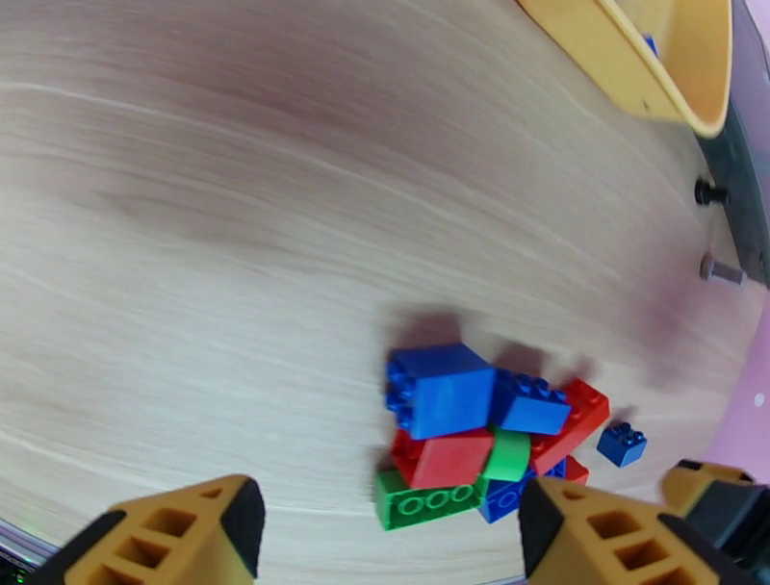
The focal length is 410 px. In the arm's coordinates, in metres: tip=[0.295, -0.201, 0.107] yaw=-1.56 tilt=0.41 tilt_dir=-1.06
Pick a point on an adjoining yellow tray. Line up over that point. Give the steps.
Adjoining yellow tray: pixel (680, 84)
Where the gripper would land: (313, 349)
Gap right in the picture ~ 0.233 m
Gap up in the picture ~ 0.161 m
Picture right, in the arm's axes = (cos(yaw), sin(yaw)) = (cos(-1.56), sin(-1.56)) = (0.011, -1.000)
Picture up, in the arm's axes = (-sin(yaw), cos(yaw)) = (1.000, 0.011)
Move = gap right * picture right + gap up * picture up = 0.233 * (0.011, -1.000) + 0.161 * (1.000, 0.011) = (0.164, -0.231) m
New position = tip + move = (0.295, -0.201) + (0.164, -0.231) = (0.459, -0.432) m
Distance to move = sqrt(0.164**2 + (-0.231)**2) = 0.283 m
Lined up already (within 0.02 m)? 0.283 >= 0.02, so no
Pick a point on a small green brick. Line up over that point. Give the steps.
Small green brick: pixel (509, 458)
Where the gripper would land: (313, 349)
Gap right in the picture ~ 0.096 m
Gap up in the picture ~ -0.069 m
Picture right, in the arm's axes = (cos(yaw), sin(yaw)) = (cos(-1.56), sin(-1.56)) = (0.011, -1.000)
Picture up, in the arm's axes = (-sin(yaw), cos(yaw)) = (1.000, 0.011)
Move = gap right * picture right + gap up * picture up = 0.096 * (0.011, -1.000) + (-0.069) * (1.000, 0.011) = (-0.068, -0.097) m
New position = tip + move = (0.295, -0.201) + (-0.068, -0.097) = (0.227, -0.298) m
Distance to move = sqrt((-0.068)**2 + (-0.097)**2) = 0.118 m
Lined up already (within 0.02 m)? 0.118 >= 0.02, so no
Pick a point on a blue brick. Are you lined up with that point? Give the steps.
Blue brick: pixel (621, 444)
Where the gripper would land: (313, 349)
Gap right in the picture ~ 0.224 m
Gap up in the picture ~ -0.110 m
Picture right, in the arm's axes = (cos(yaw), sin(yaw)) = (cos(-1.56), sin(-1.56)) = (0.011, -1.000)
Picture up, in the arm's axes = (-sin(yaw), cos(yaw)) = (1.000, 0.011)
Move = gap right * picture right + gap up * picture up = 0.224 * (0.011, -1.000) + (-0.110) * (1.000, 0.011) = (-0.108, -0.225) m
New position = tip + move = (0.295, -0.201) + (-0.108, -0.225) = (0.187, -0.426) m
Distance to move = sqrt((-0.108)**2 + (-0.225)**2) = 0.250 m
Lined up (within 0.02 m)? 0.250 >= 0.02, so no
